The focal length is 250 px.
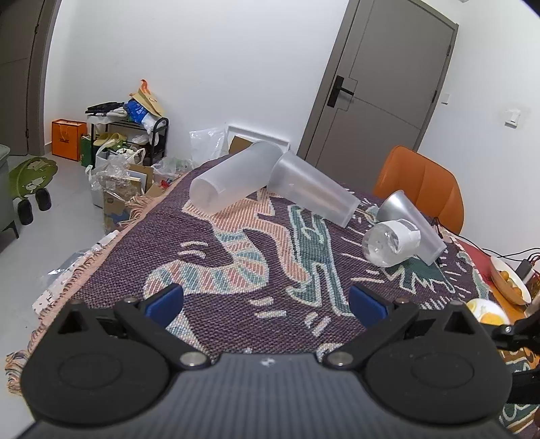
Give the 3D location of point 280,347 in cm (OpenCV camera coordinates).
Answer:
(1.2, 10.4, 19.6)

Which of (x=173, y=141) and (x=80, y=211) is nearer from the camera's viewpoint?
(x=80, y=211)

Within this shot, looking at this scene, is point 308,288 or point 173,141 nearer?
point 308,288

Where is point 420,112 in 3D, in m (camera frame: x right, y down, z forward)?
(1.108, -0.820, 1.431)

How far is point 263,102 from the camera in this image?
1.534 meters

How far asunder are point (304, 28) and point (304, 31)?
0.021m

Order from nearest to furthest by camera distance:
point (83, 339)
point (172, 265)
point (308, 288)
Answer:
1. point (83, 339)
2. point (172, 265)
3. point (308, 288)

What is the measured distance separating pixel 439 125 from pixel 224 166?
1.693 meters

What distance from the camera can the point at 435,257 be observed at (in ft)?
1.236

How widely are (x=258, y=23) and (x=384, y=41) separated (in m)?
0.850

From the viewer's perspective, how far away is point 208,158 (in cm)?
154.8

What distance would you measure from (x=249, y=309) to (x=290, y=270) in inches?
3.15

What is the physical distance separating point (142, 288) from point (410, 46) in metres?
1.969

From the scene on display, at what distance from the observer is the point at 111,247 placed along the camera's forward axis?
239 millimetres

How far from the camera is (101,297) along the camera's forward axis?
180 mm

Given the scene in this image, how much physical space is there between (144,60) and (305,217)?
1.788 metres

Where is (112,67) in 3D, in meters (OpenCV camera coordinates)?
(-1.184, -1.208, 1.358)

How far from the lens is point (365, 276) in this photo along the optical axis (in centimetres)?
31.8

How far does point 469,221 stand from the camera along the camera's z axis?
967 mm

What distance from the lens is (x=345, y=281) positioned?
0.296 metres

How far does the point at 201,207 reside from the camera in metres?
0.327

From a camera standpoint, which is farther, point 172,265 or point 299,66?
point 299,66

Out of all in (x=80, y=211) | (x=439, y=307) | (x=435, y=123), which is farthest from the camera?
(x=435, y=123)
